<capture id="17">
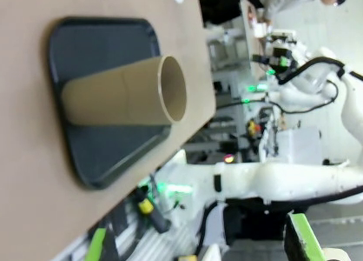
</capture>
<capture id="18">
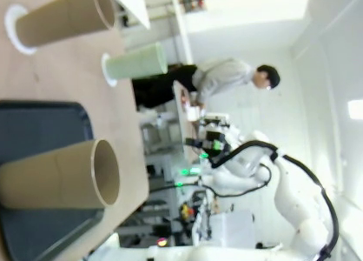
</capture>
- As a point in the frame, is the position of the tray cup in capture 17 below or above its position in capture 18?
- Above.
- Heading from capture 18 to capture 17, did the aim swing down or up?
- Down.
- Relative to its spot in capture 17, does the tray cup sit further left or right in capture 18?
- Left.
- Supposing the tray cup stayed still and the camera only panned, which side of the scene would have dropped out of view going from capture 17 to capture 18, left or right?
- Left.
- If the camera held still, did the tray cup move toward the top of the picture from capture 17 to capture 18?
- No.
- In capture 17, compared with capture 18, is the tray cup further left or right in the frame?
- Right.
